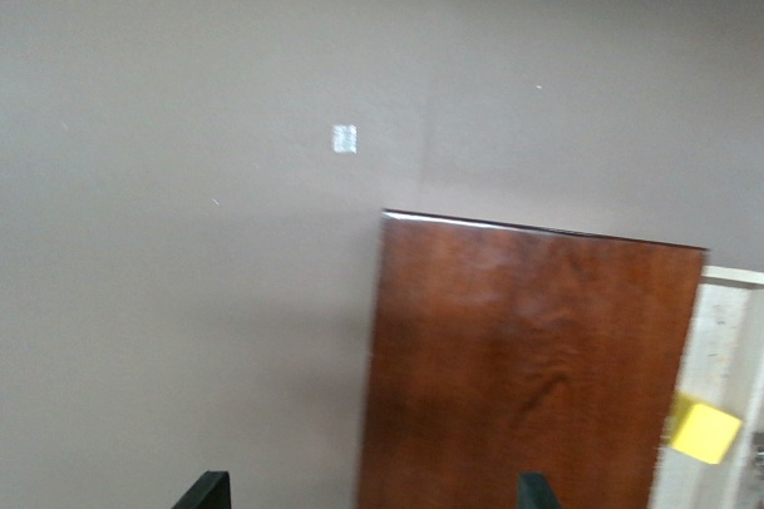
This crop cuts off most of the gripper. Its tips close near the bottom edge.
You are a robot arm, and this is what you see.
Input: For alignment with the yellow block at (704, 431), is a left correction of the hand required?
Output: nope
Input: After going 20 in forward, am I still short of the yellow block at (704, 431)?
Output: nope
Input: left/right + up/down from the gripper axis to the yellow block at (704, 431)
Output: right: 11.3 in and down: 3.1 in
